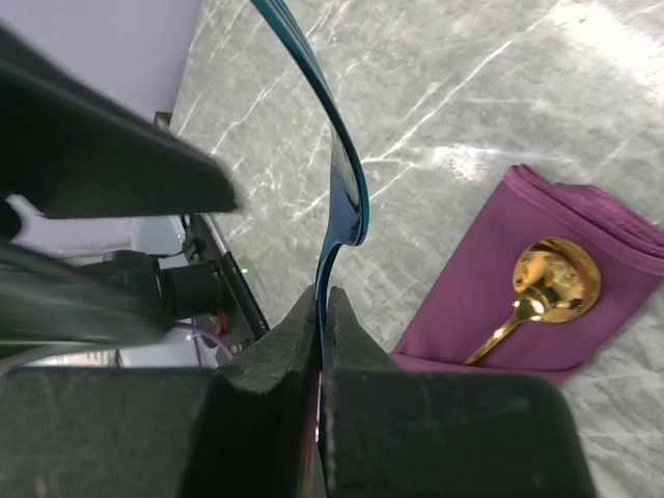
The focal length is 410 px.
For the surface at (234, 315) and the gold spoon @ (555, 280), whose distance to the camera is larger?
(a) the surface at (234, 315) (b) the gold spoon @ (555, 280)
a

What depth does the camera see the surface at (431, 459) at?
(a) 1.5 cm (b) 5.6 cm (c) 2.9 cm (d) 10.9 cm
c

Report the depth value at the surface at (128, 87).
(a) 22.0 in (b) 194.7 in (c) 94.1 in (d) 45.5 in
a

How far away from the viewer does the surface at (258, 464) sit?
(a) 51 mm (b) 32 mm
a

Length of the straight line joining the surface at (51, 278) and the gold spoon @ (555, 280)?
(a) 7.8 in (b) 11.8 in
a

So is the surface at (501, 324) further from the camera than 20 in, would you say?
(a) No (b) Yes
a

